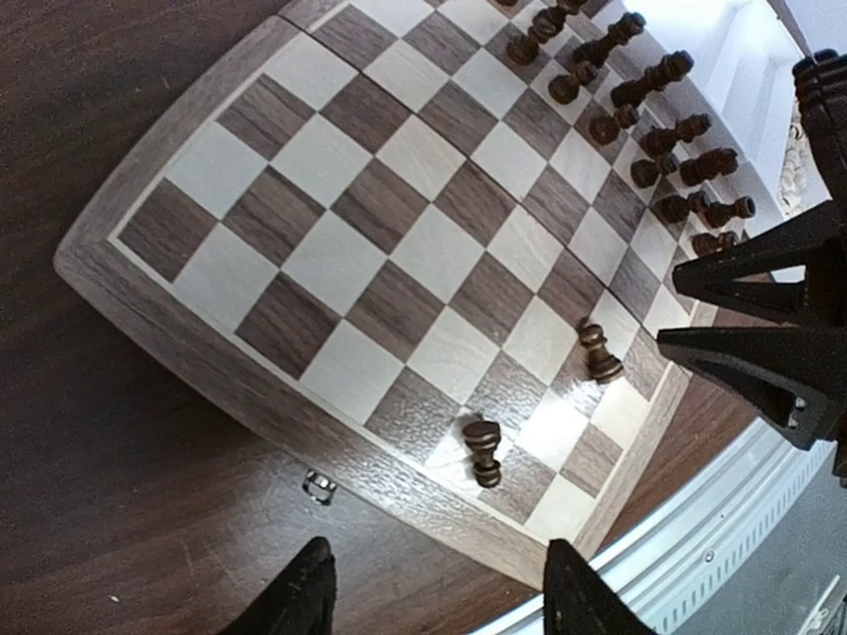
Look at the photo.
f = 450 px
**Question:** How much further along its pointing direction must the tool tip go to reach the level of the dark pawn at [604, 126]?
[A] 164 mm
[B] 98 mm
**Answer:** A

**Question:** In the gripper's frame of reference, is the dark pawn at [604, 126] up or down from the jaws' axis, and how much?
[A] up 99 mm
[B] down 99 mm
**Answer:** A

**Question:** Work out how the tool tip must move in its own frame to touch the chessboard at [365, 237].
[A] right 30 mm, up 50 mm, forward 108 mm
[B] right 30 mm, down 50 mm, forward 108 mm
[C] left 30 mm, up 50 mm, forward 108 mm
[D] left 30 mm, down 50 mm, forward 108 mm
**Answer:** C

